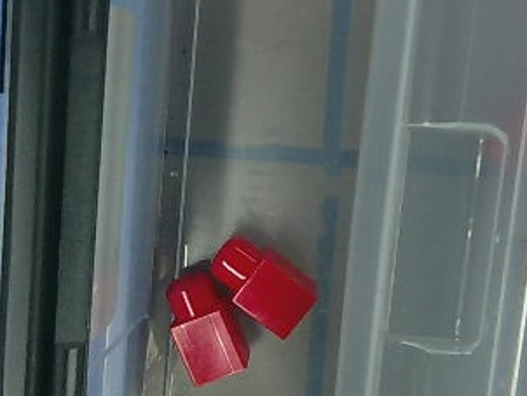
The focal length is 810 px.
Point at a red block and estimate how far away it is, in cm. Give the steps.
Pixel: (273, 292)
Edge pixels: (219, 250), (305, 315)
Size in pixels = sqrt((305 - 219)**2 + (315 - 250)**2) = 108 px
Actual size ~ 5.8 cm
Depth = focal length * actual size / size in pixels = 810 * 5.8 / 108 = 43.5 cm
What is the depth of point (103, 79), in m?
0.30
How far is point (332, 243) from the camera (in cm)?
46.6
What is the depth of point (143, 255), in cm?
45.6
